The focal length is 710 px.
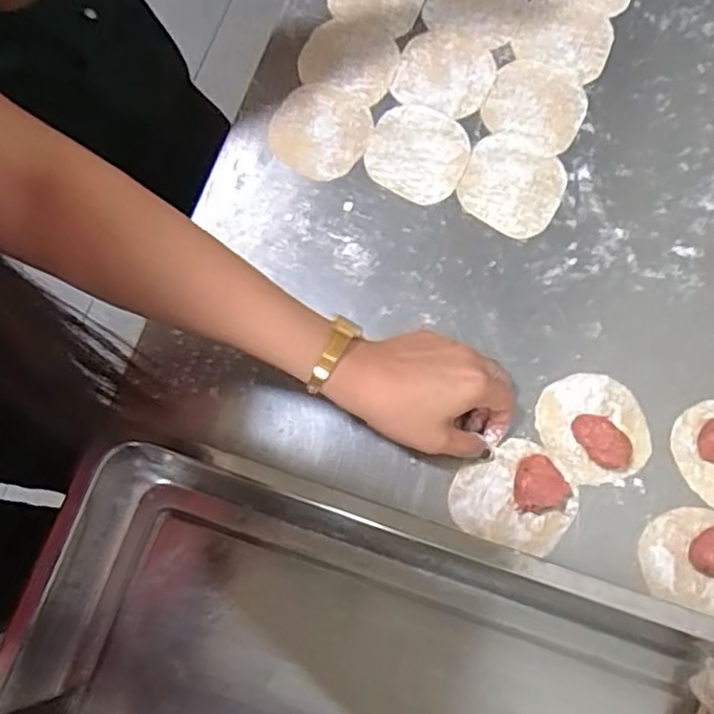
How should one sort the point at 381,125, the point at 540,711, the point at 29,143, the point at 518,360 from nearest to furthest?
the point at 29,143 → the point at 540,711 → the point at 518,360 → the point at 381,125

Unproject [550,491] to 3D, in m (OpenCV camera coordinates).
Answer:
(0.132, 0.092, 0.481)

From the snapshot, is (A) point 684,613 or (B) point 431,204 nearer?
(A) point 684,613

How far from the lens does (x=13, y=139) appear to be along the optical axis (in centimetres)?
35.3

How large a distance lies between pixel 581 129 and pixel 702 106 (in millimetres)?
104

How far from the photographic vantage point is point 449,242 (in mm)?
549

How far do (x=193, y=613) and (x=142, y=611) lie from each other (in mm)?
34

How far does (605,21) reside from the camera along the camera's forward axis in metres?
0.605

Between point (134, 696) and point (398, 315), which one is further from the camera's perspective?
point (398, 315)

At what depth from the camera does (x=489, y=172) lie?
56.6 centimetres

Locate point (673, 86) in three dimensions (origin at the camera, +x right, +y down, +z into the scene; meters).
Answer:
(0.262, -0.224, 0.587)

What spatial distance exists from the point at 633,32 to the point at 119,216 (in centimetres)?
46.7

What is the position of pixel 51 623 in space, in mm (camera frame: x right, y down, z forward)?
(-195, 170, 453)

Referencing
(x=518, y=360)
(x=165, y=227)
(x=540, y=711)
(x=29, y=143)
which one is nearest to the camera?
(x=29, y=143)

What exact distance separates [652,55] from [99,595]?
0.602m

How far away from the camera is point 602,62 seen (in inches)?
23.22

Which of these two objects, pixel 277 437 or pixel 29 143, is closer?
pixel 29 143

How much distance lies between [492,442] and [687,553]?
150 millimetres

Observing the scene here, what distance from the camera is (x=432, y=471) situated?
0.504 meters

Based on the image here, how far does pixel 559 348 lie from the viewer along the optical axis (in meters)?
0.525

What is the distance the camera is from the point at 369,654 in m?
0.471

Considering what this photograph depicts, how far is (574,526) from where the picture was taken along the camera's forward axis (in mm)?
495

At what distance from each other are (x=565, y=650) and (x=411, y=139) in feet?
1.306
